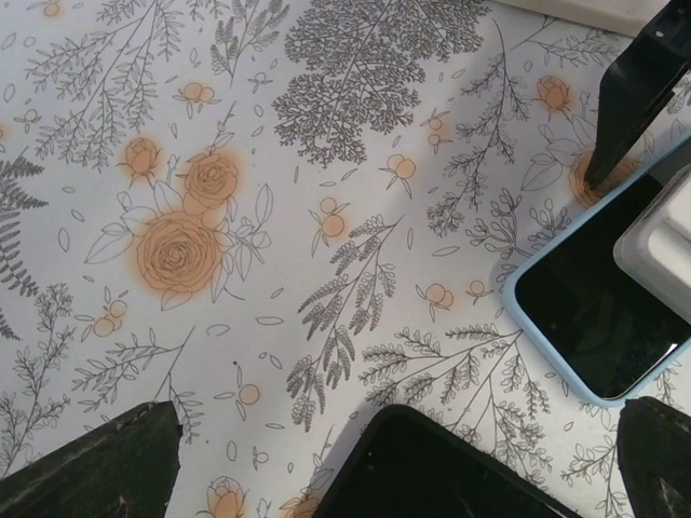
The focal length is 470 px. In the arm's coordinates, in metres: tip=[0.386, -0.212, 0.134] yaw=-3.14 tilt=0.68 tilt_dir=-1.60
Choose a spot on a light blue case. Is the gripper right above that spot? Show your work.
Light blue case: at (517, 313)
Spot straight below the gripper: (391, 398)
Gap right in the image: about 0.059 m
Gap up in the image: about 0.038 m
Image right, in the arm's axes = (cos(yaw), sin(yaw)) = (cos(-3.14), sin(-3.14)) = (-1.000, -0.002)
Image up, in the arm's axes = (-sin(yaw), cos(yaw)) = (0.002, -1.000)
Move = gap right * image right + gap up * image up = 0.059 * (-1.000, -0.002) + 0.038 * (0.002, -1.000) = (-0.059, -0.038) m
Target = tip + move = (0.386, -0.212) + (-0.059, -0.038) = (0.327, -0.250) m
Length of the move = sqrt((-0.059)^2 + (-0.038)^2) = 0.070 m
Lined up (within 0.02 m)? 0.070 >= 0.02, so no
